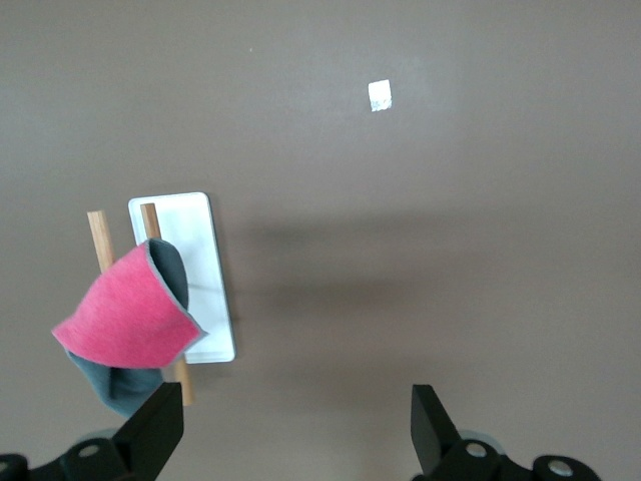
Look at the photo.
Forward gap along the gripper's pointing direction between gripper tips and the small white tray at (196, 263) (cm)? 35.1cm
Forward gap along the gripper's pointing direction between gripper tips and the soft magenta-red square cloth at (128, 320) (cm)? 20.9cm
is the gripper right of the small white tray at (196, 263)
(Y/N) Y
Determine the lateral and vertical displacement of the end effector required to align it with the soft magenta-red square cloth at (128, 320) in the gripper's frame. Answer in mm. left: 180mm / down: 30mm
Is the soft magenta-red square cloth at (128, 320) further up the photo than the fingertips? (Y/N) Y
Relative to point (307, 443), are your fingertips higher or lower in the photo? higher
